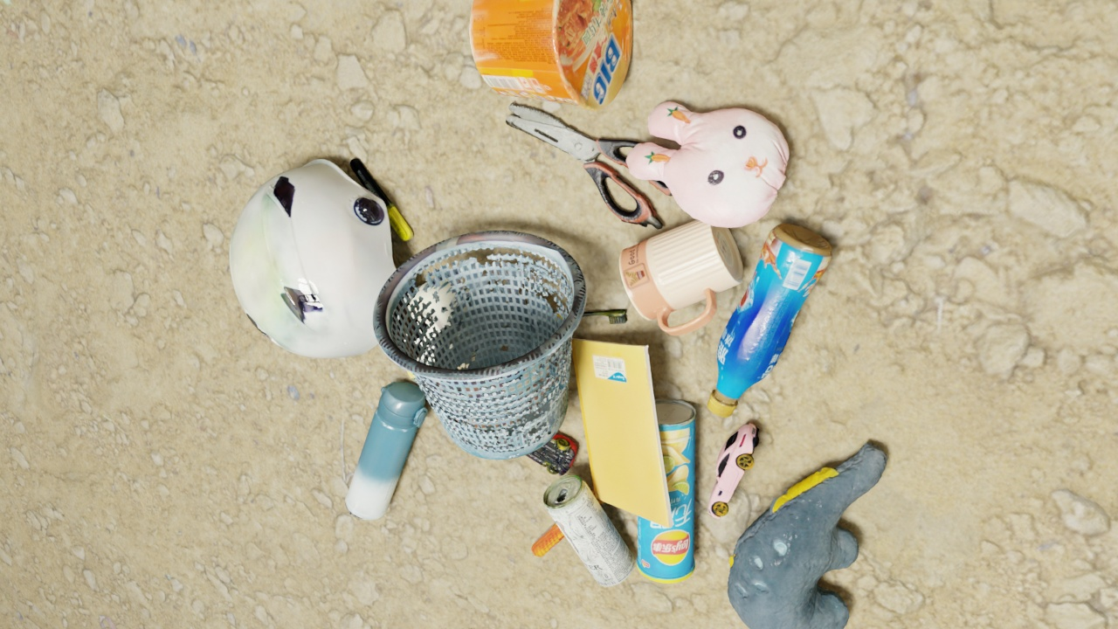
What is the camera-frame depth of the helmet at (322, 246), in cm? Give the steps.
Opposite edges: (313, 159), (313, 357)
Real size across the line of sight ≈ 24.6 cm
Size in the image = 357 - 159 = 198 px
Focal length ≈ 800 px
Depth = focal length · real size / size in the image = 800 · 24.6 / 198 = 99.4 cm
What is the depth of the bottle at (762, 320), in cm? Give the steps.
Opposite edges: (809, 228), (715, 415)
Real size across the line of sight ≈ 21.8 cm
Size in the image = √((809 - 715)² + (415 - 228)²) = 209 px
Depth = focal length · real size / size in the image = 800 · 21.8 / 209 = 83.4 cm
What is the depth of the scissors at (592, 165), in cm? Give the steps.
Opposite edges: (512, 103), (660, 228)
Real size across the line of sight ≈ 21.4 cm
Size in the image = √((660 - 512)² + (228 - 103)²) = 194 px
Depth = focal length · real size / size in the image = 800 · 21.4 / 194 = 88.2 cm
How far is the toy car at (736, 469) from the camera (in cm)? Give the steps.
Opposite edges: (755, 424), (708, 511)
Real size across the line of sight ≈ 11.2 cm
Size in the image = √((755 - 708)² + (511 - 424)²) = 99 px
Depth = focal length · real size / size in the image = 800 · 11.2 / 99 = 90.5 cm
